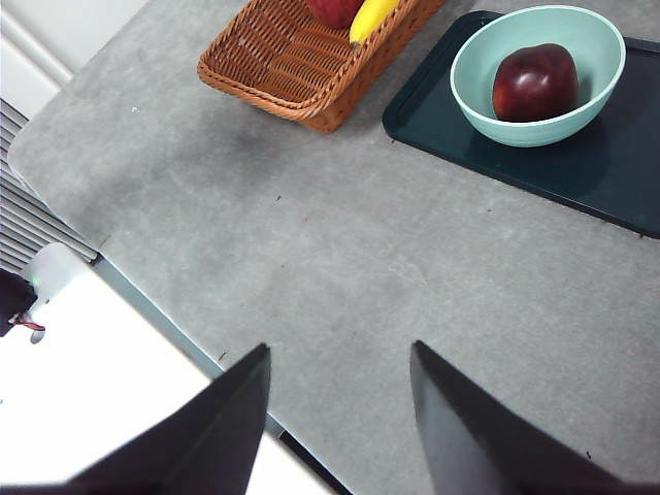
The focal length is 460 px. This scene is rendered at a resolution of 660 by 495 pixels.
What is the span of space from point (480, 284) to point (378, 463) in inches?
5.64

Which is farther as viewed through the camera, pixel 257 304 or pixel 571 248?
pixel 257 304

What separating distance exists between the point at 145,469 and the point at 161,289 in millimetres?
406

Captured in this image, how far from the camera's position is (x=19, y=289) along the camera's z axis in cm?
48.7

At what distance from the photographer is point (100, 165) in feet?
1.910

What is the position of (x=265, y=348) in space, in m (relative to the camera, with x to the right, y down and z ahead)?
(-0.019, 0.027, 0.124)

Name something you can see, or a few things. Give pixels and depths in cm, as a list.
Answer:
- bowl [485,53]: 38.9 cm

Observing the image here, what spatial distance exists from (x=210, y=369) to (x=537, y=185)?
0.303m

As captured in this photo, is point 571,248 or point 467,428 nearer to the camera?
point 467,428

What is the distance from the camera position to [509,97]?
34.9 cm

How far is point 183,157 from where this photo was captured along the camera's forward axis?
53.3 cm

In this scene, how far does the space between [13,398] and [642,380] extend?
525mm

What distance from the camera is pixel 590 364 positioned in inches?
11.53

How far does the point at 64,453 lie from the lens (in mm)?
397

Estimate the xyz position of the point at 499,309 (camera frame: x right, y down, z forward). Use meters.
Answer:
(0.114, 0.045, 0.328)

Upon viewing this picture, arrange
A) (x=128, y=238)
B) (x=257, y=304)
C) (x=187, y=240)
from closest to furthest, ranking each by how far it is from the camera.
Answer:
1. (x=257, y=304)
2. (x=187, y=240)
3. (x=128, y=238)

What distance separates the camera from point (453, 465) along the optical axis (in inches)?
3.50

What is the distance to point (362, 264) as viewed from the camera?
0.383 m
